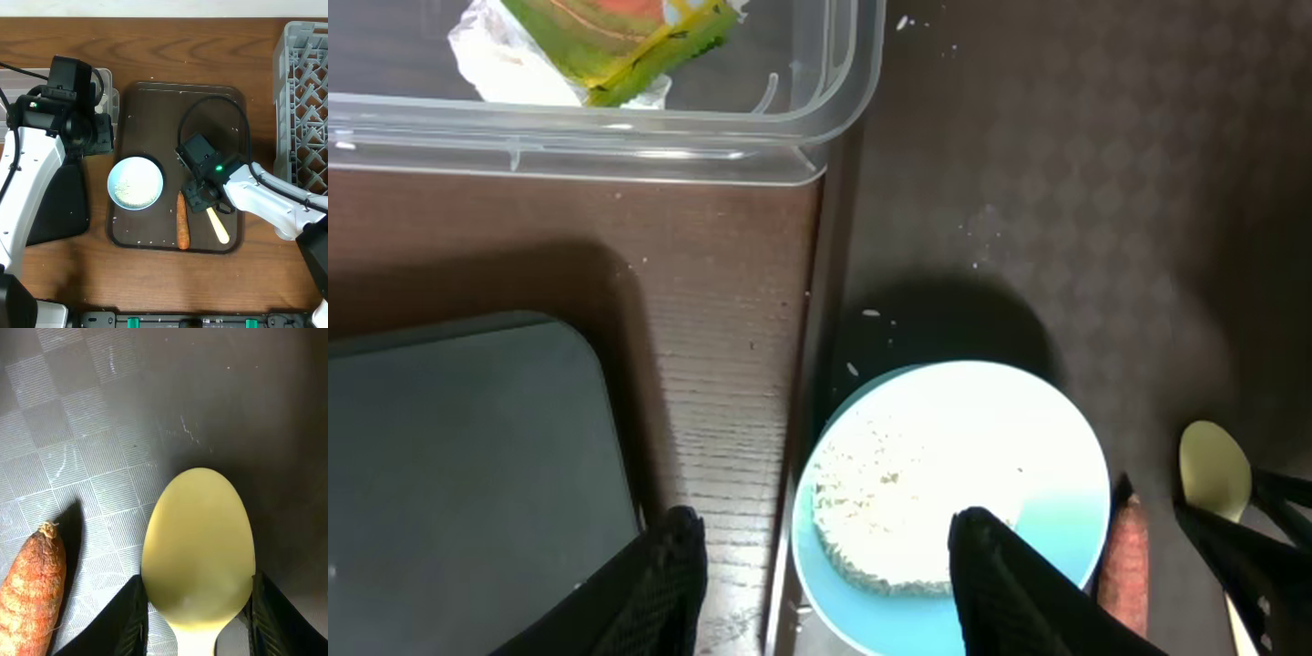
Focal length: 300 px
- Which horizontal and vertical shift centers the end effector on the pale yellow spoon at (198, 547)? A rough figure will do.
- 2 mm right, 21 mm up
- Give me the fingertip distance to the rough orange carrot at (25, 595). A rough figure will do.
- 48 mm
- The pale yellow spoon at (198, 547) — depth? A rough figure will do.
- 84 mm
